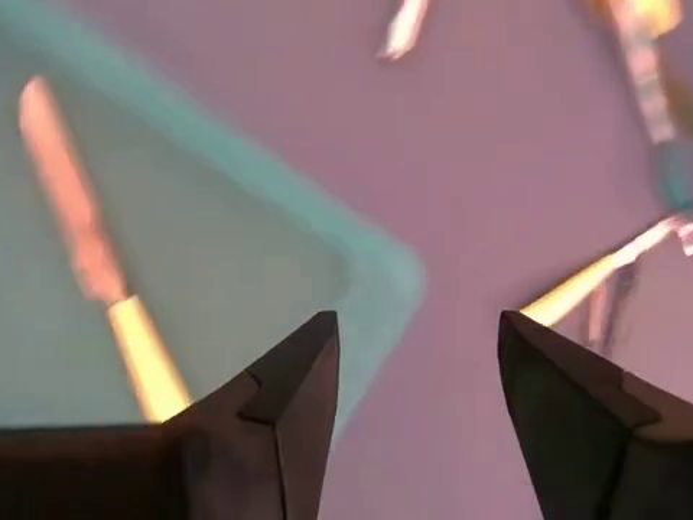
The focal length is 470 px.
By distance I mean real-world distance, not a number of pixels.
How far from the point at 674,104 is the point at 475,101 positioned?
0.623 feet

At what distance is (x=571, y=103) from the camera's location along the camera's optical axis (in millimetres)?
322

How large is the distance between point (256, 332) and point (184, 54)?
153 millimetres

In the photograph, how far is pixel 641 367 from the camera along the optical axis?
374 mm

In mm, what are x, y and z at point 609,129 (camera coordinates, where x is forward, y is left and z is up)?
(336, -199, 99)

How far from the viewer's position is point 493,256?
31.4 centimetres

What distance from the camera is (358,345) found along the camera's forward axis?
0.950 feet

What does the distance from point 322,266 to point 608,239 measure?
228mm

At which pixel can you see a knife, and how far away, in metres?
[96, 289], 0.241 metres

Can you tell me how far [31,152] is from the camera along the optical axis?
0.227 meters

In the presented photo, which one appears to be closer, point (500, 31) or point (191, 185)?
point (191, 185)

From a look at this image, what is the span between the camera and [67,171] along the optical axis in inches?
9.14

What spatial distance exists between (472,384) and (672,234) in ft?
0.716

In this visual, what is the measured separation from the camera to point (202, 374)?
10.31 inches

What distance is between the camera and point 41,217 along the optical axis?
0.231 m

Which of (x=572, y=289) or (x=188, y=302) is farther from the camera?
(x=572, y=289)

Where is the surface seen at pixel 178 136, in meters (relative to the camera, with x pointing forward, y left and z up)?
(0.246, 0.086, 0.064)

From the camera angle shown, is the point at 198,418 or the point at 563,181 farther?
the point at 563,181
